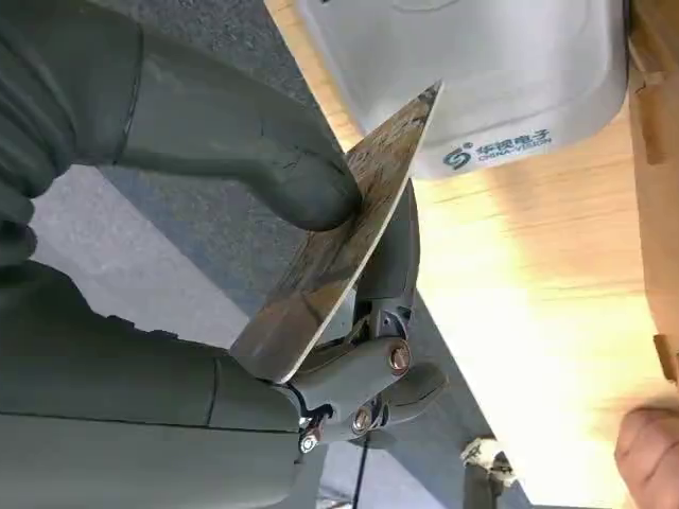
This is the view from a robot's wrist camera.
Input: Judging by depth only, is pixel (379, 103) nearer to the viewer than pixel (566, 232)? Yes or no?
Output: yes
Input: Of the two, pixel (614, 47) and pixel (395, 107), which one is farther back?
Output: pixel (395, 107)
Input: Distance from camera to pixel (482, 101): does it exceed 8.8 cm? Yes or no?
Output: yes
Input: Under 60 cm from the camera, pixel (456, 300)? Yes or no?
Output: yes
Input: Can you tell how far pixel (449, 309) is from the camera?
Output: approximately 27.4 cm
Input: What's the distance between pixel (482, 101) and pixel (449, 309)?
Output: approximately 14.9 cm
